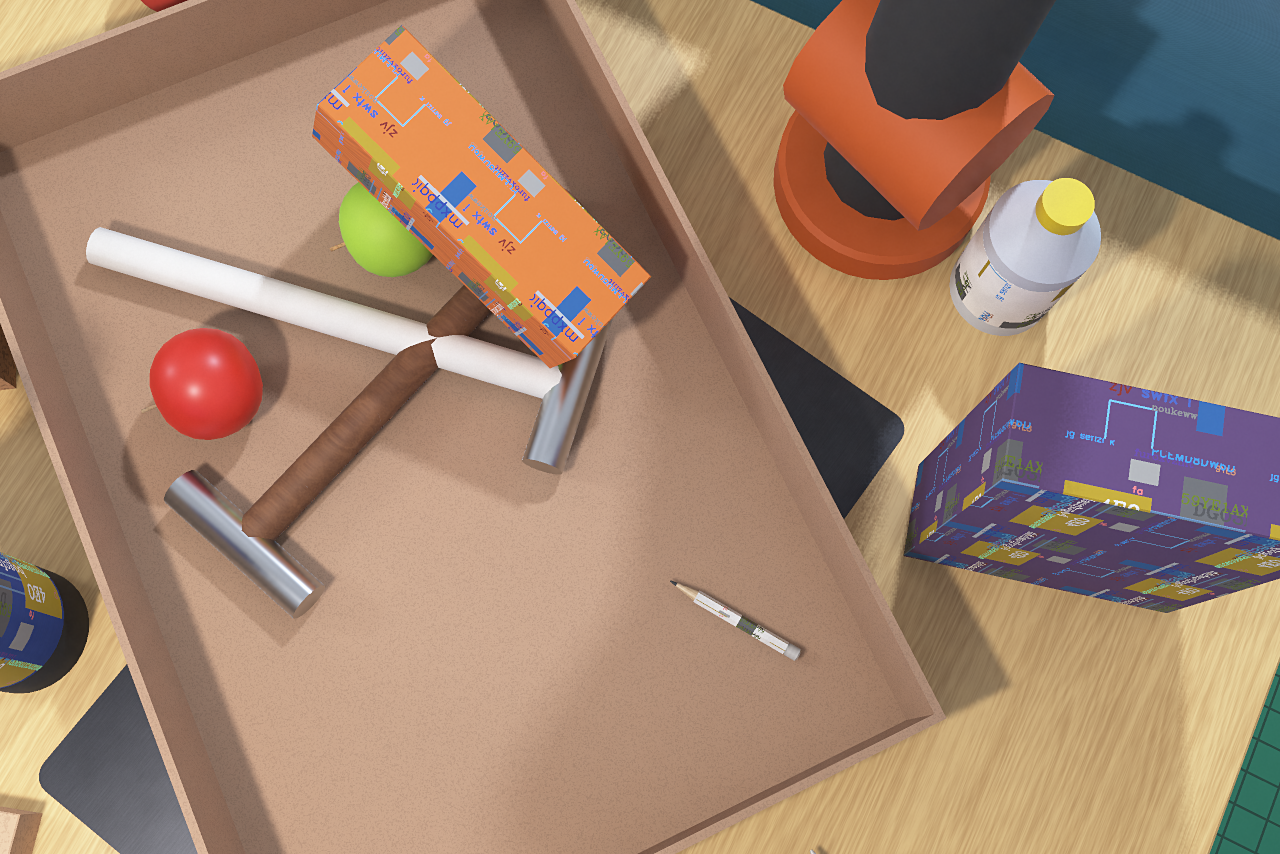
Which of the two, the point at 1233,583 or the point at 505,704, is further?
the point at 505,704

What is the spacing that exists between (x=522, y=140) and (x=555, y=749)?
0.405m

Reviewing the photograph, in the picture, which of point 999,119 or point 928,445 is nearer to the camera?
point 999,119

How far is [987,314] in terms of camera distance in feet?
2.814

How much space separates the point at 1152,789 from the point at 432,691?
442 mm

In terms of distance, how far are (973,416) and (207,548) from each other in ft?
1.542

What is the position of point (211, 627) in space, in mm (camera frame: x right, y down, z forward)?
(-263, 123, 817)

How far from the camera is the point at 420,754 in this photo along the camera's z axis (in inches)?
31.53

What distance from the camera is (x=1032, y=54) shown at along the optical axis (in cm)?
98.5

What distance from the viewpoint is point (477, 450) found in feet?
2.791

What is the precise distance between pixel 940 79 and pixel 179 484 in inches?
19.81

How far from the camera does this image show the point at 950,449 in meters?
0.768

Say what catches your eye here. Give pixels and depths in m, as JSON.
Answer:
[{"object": "box", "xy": [476, 199], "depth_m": 0.760}]

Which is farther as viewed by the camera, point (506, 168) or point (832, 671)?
point (832, 671)

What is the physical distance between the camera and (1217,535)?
2.115 feet

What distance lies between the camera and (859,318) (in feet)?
2.900

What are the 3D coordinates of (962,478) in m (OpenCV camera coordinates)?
(0.174, 0.028, 0.720)

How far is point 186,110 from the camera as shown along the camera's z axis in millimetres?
907
